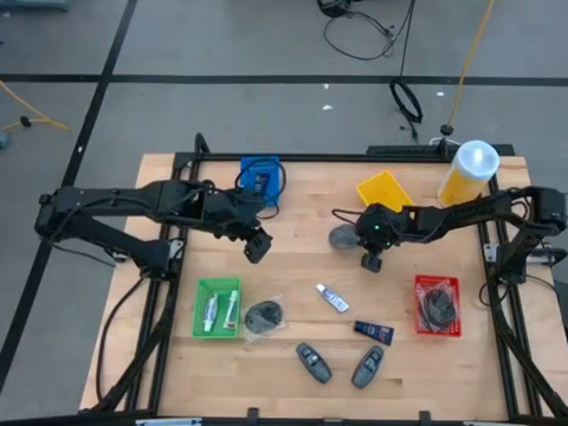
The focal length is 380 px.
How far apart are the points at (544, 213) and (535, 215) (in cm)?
2.0
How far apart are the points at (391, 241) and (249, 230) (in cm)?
35.5
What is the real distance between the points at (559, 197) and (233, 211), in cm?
58.8
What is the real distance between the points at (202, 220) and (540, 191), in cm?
62.5
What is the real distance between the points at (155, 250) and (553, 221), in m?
0.848
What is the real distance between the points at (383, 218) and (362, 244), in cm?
15.5
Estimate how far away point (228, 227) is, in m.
0.739
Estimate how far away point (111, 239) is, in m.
0.805
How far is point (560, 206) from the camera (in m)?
0.681
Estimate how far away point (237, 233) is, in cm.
76.6
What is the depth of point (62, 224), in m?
0.669
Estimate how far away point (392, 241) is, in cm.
92.9
